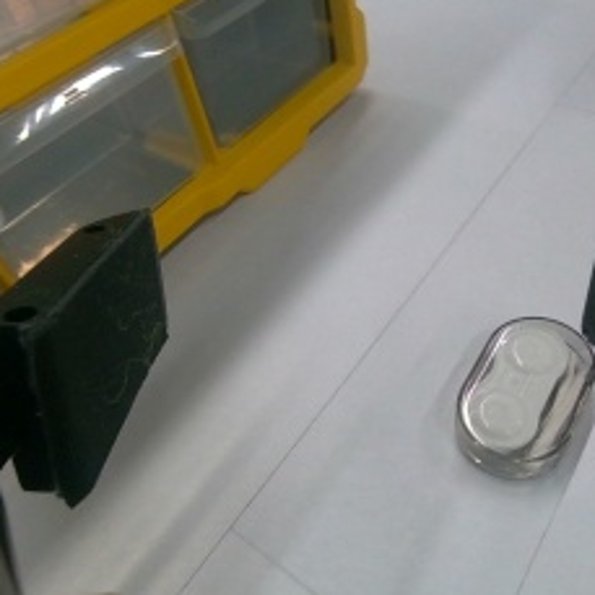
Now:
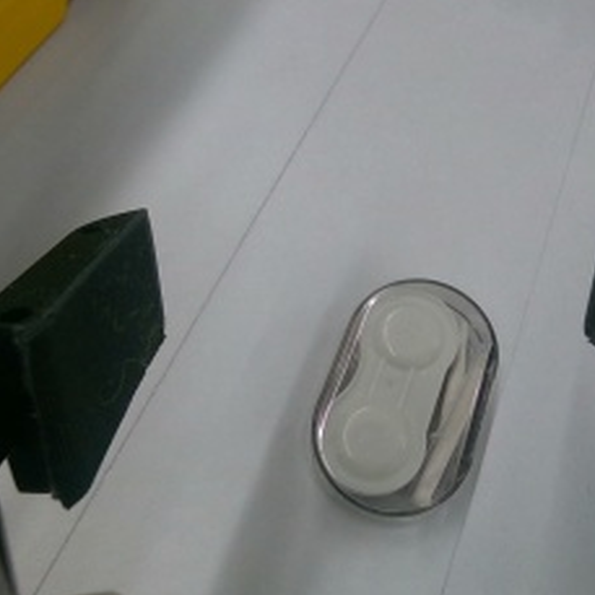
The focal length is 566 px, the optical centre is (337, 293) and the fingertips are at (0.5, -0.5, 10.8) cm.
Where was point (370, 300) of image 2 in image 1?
[503, 328]
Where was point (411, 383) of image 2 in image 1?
[530, 383]
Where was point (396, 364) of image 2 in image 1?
[520, 370]
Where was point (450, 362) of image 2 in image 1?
[562, 373]
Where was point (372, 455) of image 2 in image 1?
[499, 424]
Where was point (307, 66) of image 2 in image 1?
[469, 182]
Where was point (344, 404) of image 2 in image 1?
[482, 389]
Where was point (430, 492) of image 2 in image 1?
[540, 453]
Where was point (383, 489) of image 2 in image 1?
[505, 448]
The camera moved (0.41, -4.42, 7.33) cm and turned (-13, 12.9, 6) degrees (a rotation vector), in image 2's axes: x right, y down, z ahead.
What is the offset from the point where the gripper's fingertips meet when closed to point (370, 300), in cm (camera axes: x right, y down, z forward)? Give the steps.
Match in image 1: (503, 328)
Lens distortion: small
Corrected for the turn = (503, 328) rotated by (13, -12.9, -6) degrees = (368, 189)
Parallax in y = 189 - 300 = -111 px
Pixels from centre = 189 - 293 = -104 px
Depth = (focal length × move down - pixels from centre × move ahead) / parallax = (566 × (-4.42) - (-104) × 7.33) / (-111) = (-2501.72 - (-762.32)) / (-111) = -1739.4 / (-111) = 15.7 cm
Right of the camera = (x - centre x) × depth / focal length = (370 - 337) × 15.7 / 566 = 0.9 cm
Down from the camera = (y - centre y) × depth / focal length = (300 - 293) × 15.7 / 566 = 0.2 cm
Offset = (right, down, depth) - fingertips = (0.9, 0.2, 15.7) - (0.5, -0.5, 10.8) = (0.4, 0.7, 4.9) cm
Between the fingers? no
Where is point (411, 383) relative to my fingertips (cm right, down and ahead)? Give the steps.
Match in image 1: (530, 383)
Lens distortion: small
Corrected for the turn = (530, 383) rotated by (13, -12.9, -6) degrees = (396, 239)
Parallax in y = 239 - 383 = -144 px
Pixels from centre = 239 - 293 = -54 px
Depth = (focal length × move down - pixels from centre × move ahead) / parallax = (566 × (-4.42) - (-54) × 7.33) / (-144) = (-2501.72 - (-395.82)) / (-144) = -2105.9 / (-144) = 14.6 cm
Right of the camera = (x - centre x) × depth / focal length = (411 - 337) × 14.6 / 566 = 1.9 cm
Down from the camera = (y - centre y) × depth / focal length = (383 - 293) × 14.6 / 566 = 2.3 cm
Offset = (right, down, depth) - fingertips = (1.9, 2.3, 14.6) - (0.5, -0.5, 10.8) = (1.4, 2.8, 3.8) cm
Between the fingers? no
